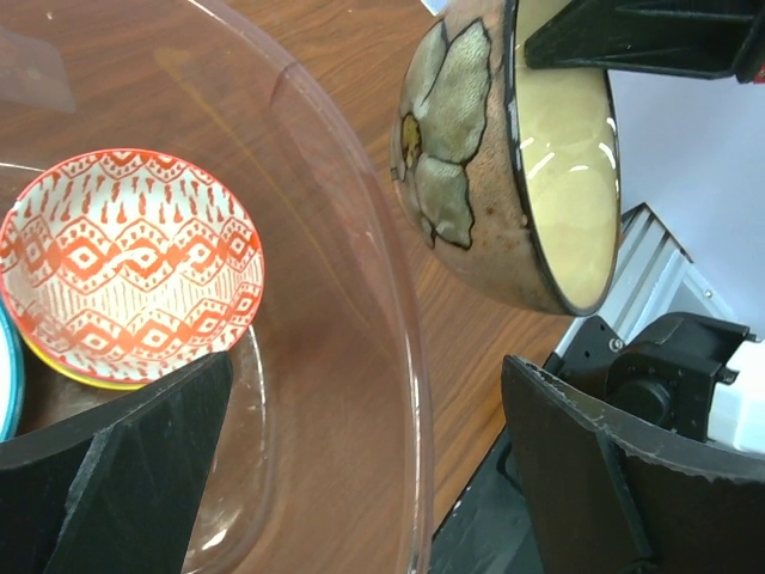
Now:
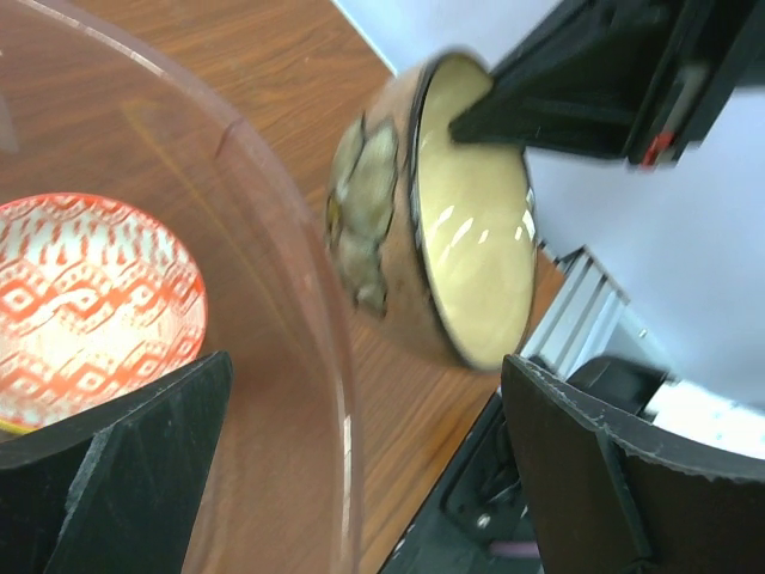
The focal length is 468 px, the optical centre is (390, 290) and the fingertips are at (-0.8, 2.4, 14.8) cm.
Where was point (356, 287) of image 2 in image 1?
[433, 221]
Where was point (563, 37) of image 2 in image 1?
out of view
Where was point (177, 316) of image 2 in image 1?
[234, 273]
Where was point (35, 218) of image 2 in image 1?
[95, 174]
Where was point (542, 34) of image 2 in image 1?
out of view
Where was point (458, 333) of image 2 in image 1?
[551, 267]
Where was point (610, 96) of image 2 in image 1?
out of view
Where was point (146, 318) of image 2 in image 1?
[204, 276]
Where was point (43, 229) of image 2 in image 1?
[103, 185]
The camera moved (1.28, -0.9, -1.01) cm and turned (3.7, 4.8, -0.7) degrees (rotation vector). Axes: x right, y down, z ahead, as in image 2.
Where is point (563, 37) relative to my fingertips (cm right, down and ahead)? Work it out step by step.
In image 1: out of view, so can't triangulate
Depth ~ 19.0 cm
Right of the camera = (x - centre x) * depth / focal length = (563 - 390) * 19.0 / 468 = 7.0 cm
Down from the camera = (y - centre y) * depth / focal length = (37 - 290) * 19.0 / 468 = -10.3 cm
From the fingertips = (right, down, depth) - fingertips = (7.0, -10.3, 19.0) - (-0.8, 2.4, 14.8) = (7.8, -12.7, 4.2) cm
If I closed now, would that point be between the fingertips? no
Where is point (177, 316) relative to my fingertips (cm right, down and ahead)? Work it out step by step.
In image 1: (234, 273)
Lens distortion: small
With the camera's turn undone = (234, 273) rotated by (-3.7, -4.8, 0.7) degrees = (189, 301)
Shift in y = 301 - 316 = -15 px
Pixels from centre = 301 - 290 = 11 px
Depth = (focal length * move down - pixels from centre * move ahead) / shift = (468 * (-0.9) - 11 * (-1.01)) / (-15) = (-421.2 - (-11.11)) / (-15) = -410.09 / (-15) = 27.3 cm
Right of the camera = (x - centre x) * depth / focal length = (177 - 390) * 27.3 / 468 = -12.4 cm
Down from the camera = (y - centre y) * depth / focal length = (316 - 290) * 27.3 / 468 = 1.5 cm
From the fingertips = (right, down, depth) - fingertips = (-12.4, 1.5, 27.3) - (-0.8, 2.4, 14.8) = (-11.6, -0.9, 12.5) cm
If I closed now, would that point be between the fingertips? no
